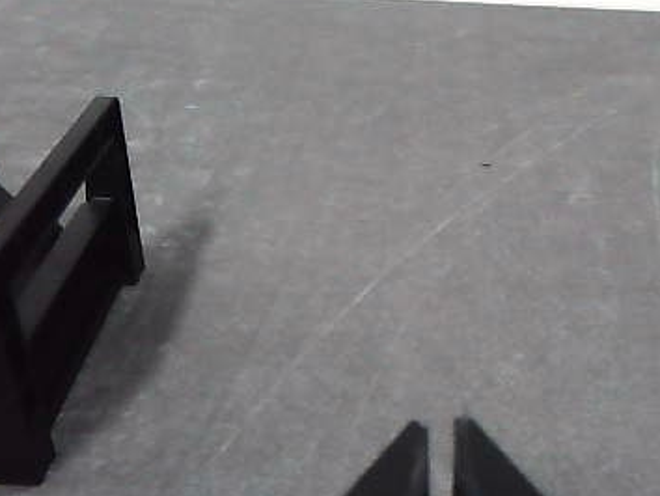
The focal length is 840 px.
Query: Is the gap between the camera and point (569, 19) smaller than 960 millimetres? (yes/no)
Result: yes
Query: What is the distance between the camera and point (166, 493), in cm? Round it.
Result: 27 centimetres
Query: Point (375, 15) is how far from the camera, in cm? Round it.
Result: 65 centimetres
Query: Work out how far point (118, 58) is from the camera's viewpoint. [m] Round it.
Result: 0.57 metres
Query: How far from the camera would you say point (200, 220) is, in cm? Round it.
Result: 40 centimetres
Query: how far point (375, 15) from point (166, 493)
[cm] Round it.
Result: 47 centimetres
